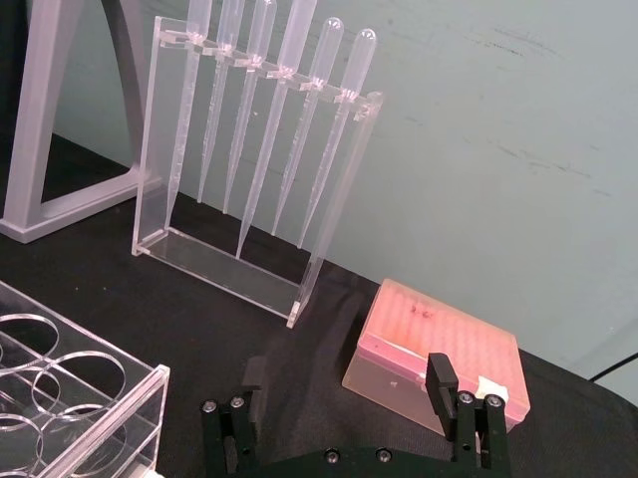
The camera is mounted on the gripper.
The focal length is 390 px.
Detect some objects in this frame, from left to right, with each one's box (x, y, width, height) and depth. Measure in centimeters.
clear acrylic pipette stand: [133, 12, 250, 316]; 27.0 cm
clear acrylic tube rack: [133, 0, 250, 328]; 74.7 cm
clear plastic transfer pipette: [164, 0, 48, 229]; 26.5 cm
clear plastic transfer pipette: [197, 0, 47, 202]; 27.3 cm
clear plastic transfer pipette: [223, 0, 53, 213]; 26.8 cm
clear plastic transfer pipette: [236, 0, 81, 258]; 24.7 cm
clear plastic transfer pipette: [271, 17, 73, 218]; 24.3 cm
clear plastic transfer pipette: [298, 29, 79, 219]; 25.0 cm
pink pipette tip box: [343, 280, 187, 153]; 28.7 cm

